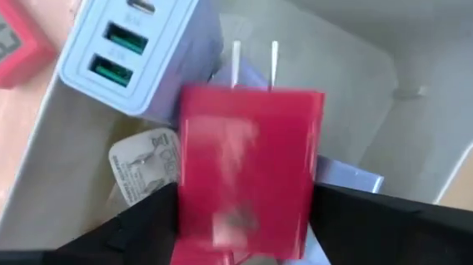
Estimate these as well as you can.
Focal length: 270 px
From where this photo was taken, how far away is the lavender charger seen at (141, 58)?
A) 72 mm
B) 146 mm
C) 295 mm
A

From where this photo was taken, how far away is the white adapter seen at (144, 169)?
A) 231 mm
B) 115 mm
B

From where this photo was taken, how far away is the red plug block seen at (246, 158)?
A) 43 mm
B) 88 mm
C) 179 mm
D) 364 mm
B

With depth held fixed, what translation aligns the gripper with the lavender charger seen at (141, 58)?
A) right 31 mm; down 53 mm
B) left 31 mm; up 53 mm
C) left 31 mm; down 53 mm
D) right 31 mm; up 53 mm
B

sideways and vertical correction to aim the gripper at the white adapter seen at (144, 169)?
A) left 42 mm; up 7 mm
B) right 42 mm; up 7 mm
A

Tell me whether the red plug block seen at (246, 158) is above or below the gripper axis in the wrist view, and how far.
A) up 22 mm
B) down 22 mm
A

